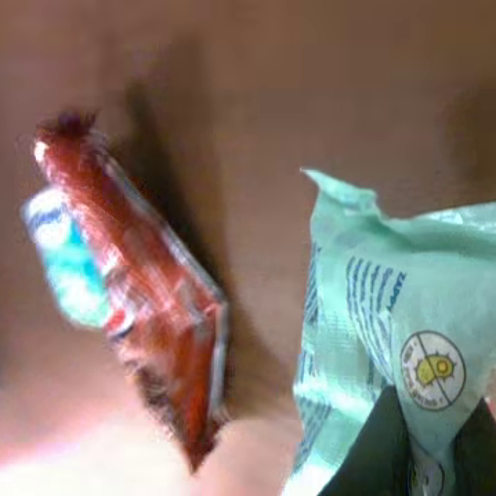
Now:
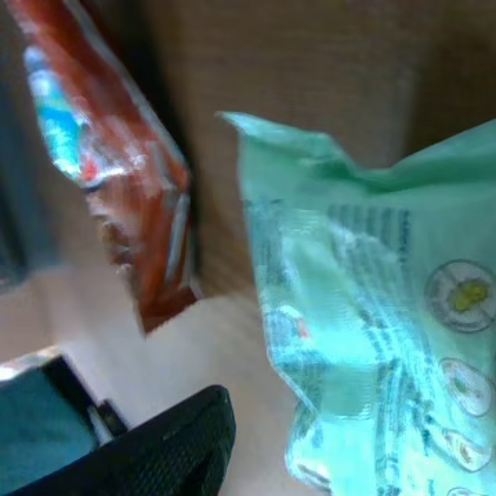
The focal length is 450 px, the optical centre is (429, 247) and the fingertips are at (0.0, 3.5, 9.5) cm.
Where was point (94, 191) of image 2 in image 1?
[124, 337]
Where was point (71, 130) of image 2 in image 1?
[94, 281]
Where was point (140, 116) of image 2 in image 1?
[174, 259]
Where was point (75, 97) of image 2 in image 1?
[111, 251]
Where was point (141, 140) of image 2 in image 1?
[173, 280]
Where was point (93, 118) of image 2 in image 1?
[128, 268]
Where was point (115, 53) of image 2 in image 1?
[149, 201]
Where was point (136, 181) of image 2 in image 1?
[165, 319]
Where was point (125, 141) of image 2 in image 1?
[157, 284]
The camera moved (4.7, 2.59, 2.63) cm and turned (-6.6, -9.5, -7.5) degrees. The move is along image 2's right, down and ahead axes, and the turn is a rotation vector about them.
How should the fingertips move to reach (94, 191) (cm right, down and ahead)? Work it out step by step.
Same point in image 1: (124, 337)
Lens distortion: small
Without the rotation = (124, 337) rotated by (6.6, 9.5, 7.5) degrees = (220, 247)
Shift in x = 220 - 94 = 126 px
Pixels from centre = 220 - 429 = -209 px
Depth = (focal length * move right - pixels from centre * move ahead) / shift = (450 * 4.7 - (-209) * 2.63) / 126 = (2115 - (-549.67)) / 126 = 2664.67 / 126 = 21.1 cm
Right of the camera: about -15.9 cm
Down from the camera: about -2.7 cm
Offset = (right, down, depth) - fingertips = (-15.9, -2.7, 21.1) - (0.0, 3.5, 9.5) = (-15.9, -6.2, 11.6) cm
If I closed now, would that point be between the fingertips? no
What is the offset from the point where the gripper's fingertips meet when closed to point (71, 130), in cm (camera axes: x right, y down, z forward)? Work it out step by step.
Same point in image 1: (94, 281)
Lens distortion: small
Without the rotation = (94, 281) rotated by (6.6, 9.5, 7.5) degrees = (199, 193)
Shift in x = 199 - 71 = 128 px
Pixels from centre = 199 - 429 = -230 px
Depth = (focal length * move right - pixels from centre * move ahead) / shift = (450 * 4.7 - (-230) * 2.63) / 128 = (2115 - (-604.9)) / 128 = 2719.9 / 128 = 21.2 cm
Right of the camera: about -17.1 cm
Down from the camera: about -5.6 cm
Offset = (right, down, depth) - fingertips = (-17.1, -5.6, 21.2) - (0.0, 3.5, 9.5) = (-17.1, -9.1, 11.7) cm
If I closed now, would that point be between the fingertips? no
